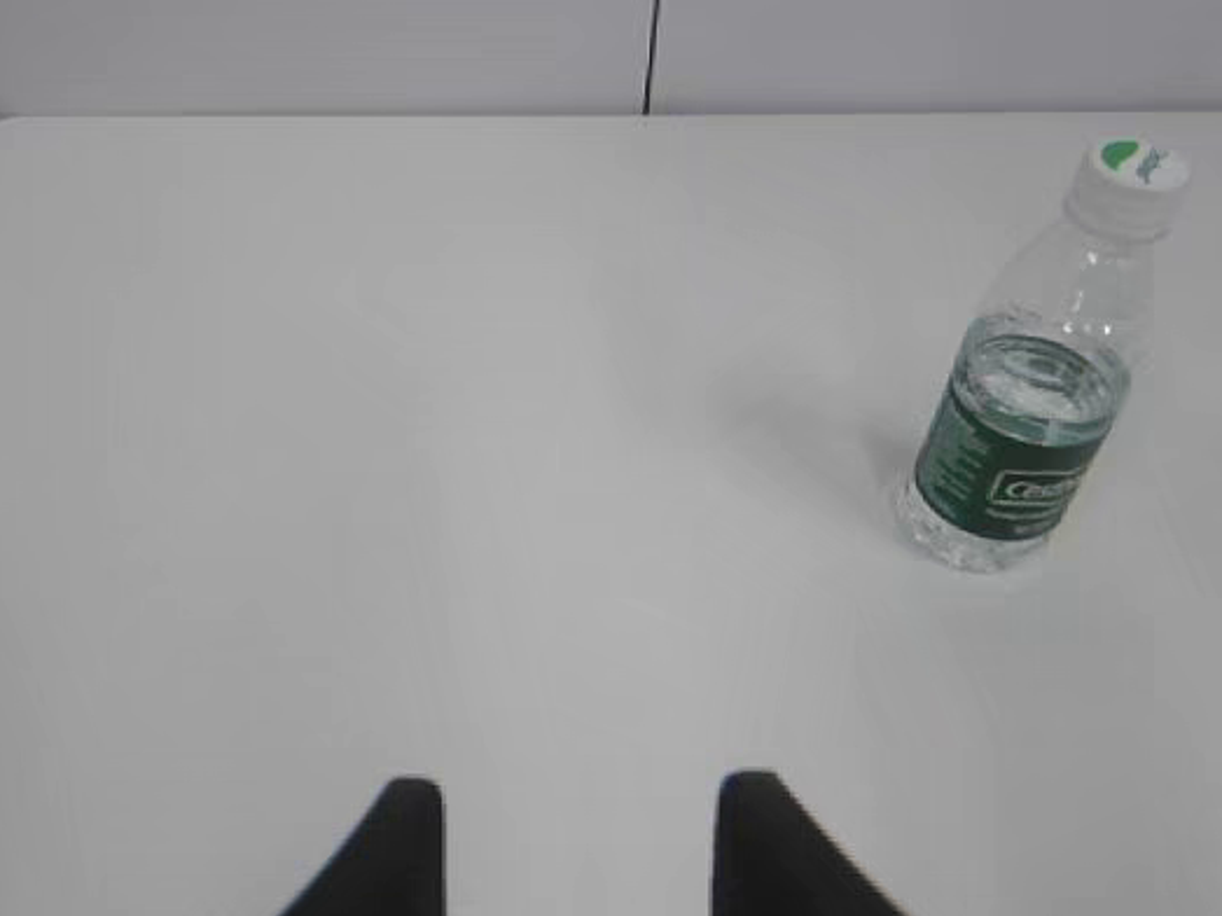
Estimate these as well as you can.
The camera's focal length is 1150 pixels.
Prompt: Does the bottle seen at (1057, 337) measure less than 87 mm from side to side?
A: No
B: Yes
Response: B

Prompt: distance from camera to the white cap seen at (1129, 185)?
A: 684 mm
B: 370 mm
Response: B

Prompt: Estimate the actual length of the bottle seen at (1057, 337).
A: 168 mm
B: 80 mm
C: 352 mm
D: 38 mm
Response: A

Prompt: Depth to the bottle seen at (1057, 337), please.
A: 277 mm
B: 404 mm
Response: B

